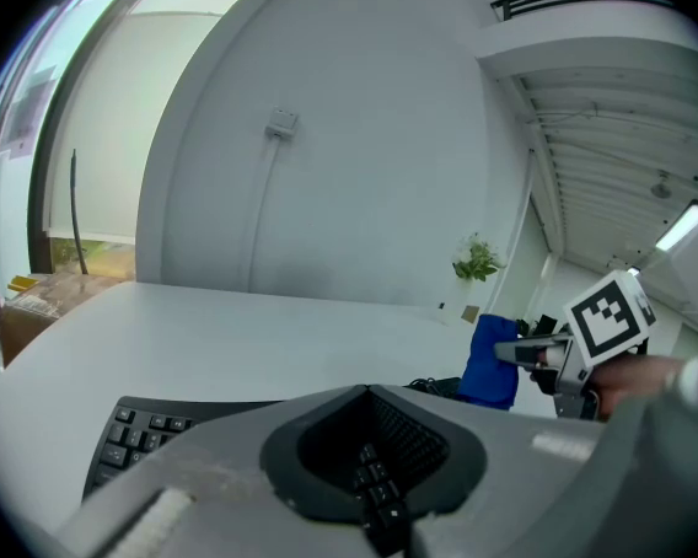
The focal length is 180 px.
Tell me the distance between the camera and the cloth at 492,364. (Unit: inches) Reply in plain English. 7.6 inches from the camera.
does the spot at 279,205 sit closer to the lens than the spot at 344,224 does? Yes
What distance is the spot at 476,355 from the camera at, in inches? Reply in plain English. Looks like 8.5 inches.
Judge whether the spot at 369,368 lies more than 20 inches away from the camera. No
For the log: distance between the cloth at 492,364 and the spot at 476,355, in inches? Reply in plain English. Best guess: 1.0 inches.
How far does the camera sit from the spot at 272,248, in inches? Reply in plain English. Its depth is about 23.4 inches.
